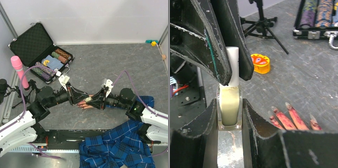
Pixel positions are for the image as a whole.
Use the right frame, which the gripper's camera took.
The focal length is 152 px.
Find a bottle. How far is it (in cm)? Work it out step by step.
Pixel: (229, 113)
Edge pixels: (217, 88), (241, 88)
Size in pixels = 241 - 217 = 24 px
Physical size ≈ 2.0 cm
Depth = focal length × physical size / size in pixels = 152 × 2.0 / 24 = 12.7 cm
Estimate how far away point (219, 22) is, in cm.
12.6
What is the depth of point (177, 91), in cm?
47.1
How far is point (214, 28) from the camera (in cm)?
10.6
